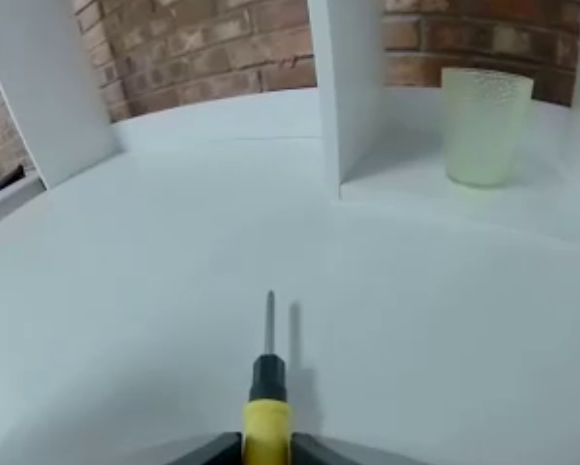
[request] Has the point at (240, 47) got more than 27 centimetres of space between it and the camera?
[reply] yes
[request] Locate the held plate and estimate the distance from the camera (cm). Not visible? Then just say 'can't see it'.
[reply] can't see it
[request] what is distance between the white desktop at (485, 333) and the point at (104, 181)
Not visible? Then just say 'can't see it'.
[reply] approx. 63.2 centimetres
